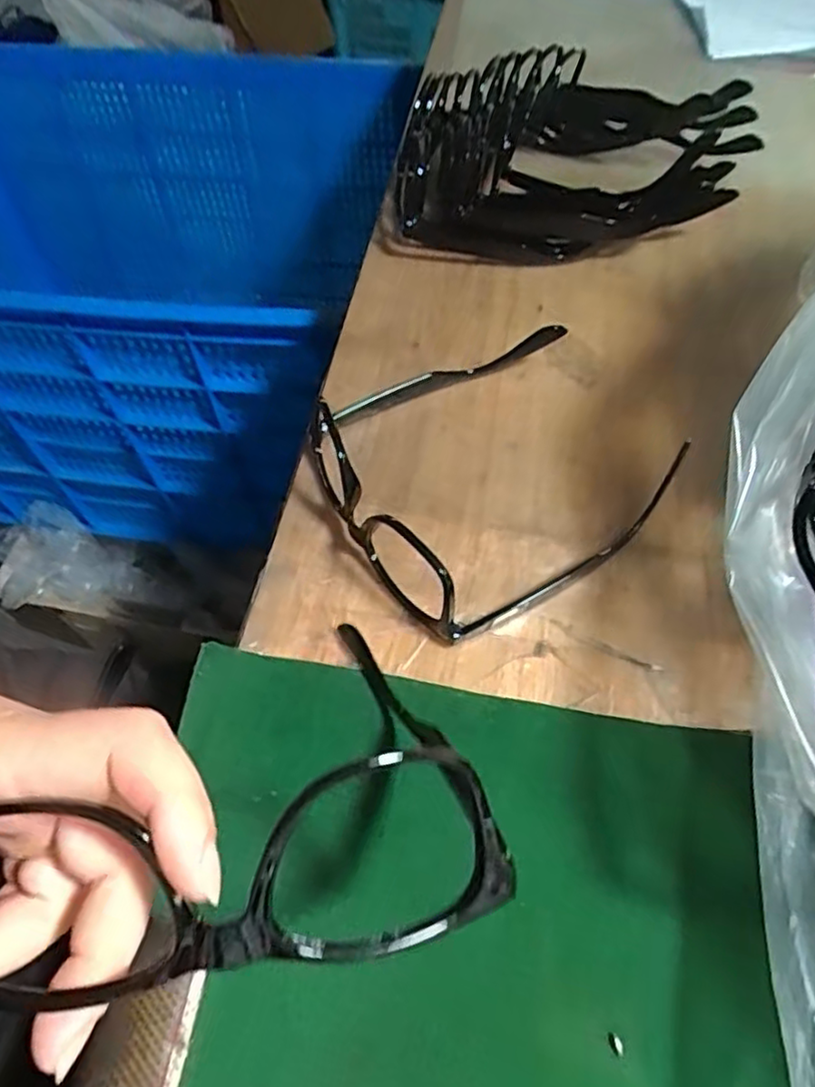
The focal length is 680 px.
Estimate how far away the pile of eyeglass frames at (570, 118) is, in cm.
47.1
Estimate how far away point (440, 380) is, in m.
0.328
